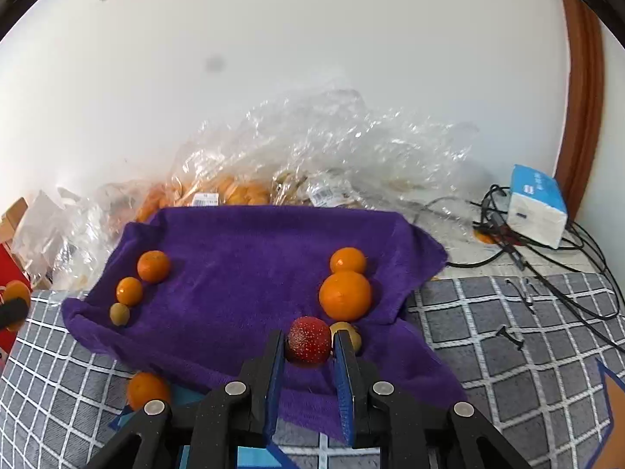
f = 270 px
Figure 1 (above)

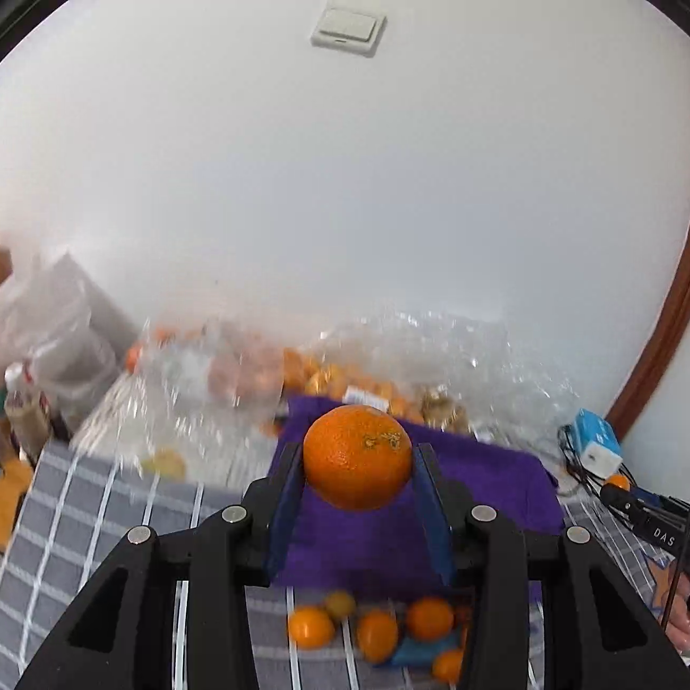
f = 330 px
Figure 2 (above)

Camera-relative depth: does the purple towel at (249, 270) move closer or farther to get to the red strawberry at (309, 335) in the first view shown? closer
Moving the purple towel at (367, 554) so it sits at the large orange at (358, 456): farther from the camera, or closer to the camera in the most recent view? closer
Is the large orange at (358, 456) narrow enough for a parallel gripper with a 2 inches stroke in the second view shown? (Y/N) Y.
